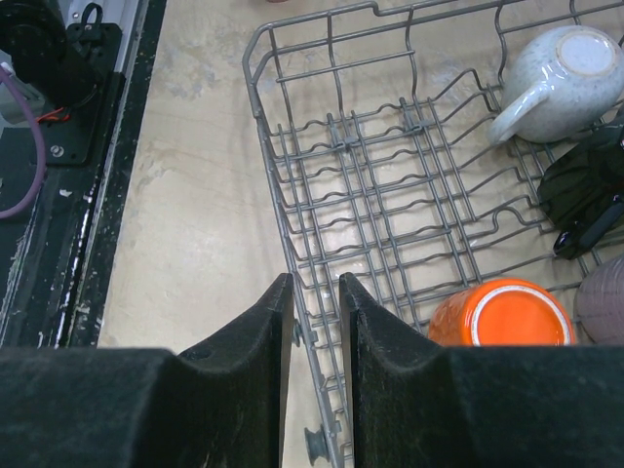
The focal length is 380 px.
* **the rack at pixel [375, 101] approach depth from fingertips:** 31.6 centimetres
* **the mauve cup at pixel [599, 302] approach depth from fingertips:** 7.5 centimetres
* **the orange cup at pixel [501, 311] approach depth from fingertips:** 5.0 centimetres
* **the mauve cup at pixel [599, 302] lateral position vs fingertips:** Right: 23.5 centimetres
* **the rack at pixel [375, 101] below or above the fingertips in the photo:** Above
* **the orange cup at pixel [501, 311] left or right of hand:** Right
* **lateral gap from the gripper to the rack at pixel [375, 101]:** Right: 6.7 centimetres
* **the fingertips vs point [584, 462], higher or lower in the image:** Higher
